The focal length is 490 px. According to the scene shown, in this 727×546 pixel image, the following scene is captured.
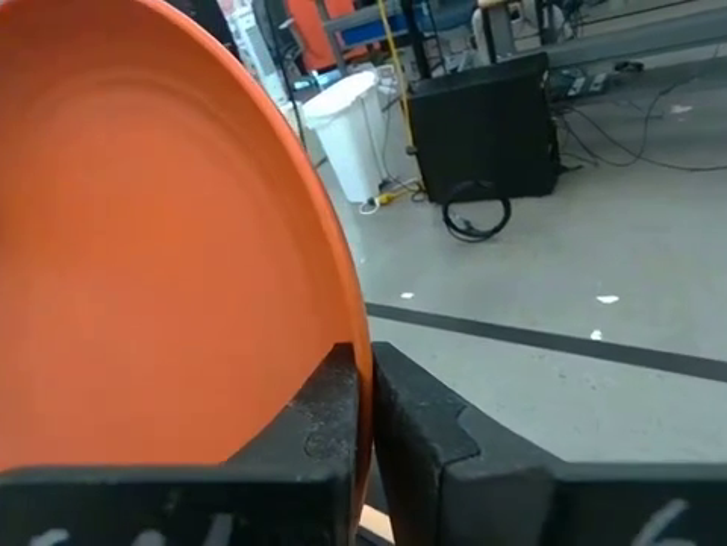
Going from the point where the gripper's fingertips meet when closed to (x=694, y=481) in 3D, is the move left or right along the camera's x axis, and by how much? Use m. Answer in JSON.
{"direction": "right", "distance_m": 0.023}

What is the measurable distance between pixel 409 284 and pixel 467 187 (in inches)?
22.54

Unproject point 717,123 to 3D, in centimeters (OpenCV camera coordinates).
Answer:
(159.5, -67.6, 236.8)

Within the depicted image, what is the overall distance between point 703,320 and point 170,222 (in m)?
1.74

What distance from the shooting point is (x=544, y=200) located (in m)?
2.31

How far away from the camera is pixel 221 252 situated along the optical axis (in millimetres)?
142

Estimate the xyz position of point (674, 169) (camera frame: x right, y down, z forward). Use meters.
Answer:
(1.307, -0.438, 2.192)

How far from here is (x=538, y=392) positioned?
4.901 feet

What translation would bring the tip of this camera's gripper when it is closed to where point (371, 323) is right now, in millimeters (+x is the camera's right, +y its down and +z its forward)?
(28, 184, 1875)

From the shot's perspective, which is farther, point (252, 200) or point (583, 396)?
point (583, 396)

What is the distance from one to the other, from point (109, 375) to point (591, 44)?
253.3cm

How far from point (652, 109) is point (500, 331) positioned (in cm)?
173.1

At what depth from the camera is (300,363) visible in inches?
5.14

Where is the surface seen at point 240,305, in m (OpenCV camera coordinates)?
(-0.036, 0.009, 0.141)

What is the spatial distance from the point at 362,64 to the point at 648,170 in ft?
10.62

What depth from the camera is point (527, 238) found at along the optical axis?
211.2 cm

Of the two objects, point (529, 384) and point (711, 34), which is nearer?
point (529, 384)

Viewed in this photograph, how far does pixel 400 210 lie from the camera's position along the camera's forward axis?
106.13 inches

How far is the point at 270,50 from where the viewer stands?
185.12 inches

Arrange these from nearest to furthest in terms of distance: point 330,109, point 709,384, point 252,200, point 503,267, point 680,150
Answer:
point 252,200
point 709,384
point 503,267
point 680,150
point 330,109

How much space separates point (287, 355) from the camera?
0.13 metres

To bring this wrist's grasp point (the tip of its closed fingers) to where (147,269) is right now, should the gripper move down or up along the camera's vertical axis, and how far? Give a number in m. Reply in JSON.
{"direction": "up", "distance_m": 0.020}

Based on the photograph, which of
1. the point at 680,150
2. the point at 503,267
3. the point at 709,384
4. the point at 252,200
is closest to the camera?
the point at 252,200

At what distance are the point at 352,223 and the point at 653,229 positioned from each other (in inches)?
55.59

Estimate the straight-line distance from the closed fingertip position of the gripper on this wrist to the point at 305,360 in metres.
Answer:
0.03

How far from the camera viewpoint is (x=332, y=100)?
2699 millimetres

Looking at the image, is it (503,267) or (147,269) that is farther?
(503,267)
